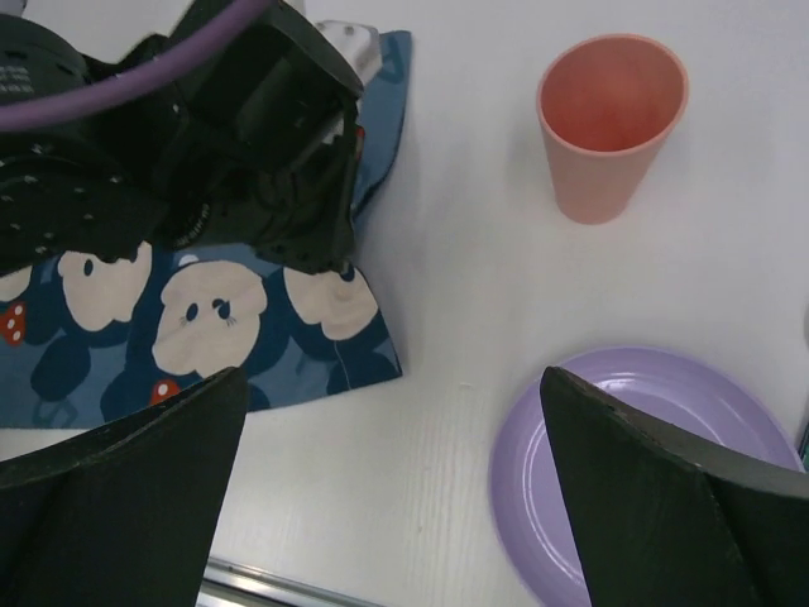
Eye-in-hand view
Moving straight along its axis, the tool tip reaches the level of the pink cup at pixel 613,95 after ten inches.
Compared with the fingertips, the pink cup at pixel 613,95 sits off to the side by six inches to the right.
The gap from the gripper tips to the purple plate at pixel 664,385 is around eleven inches.
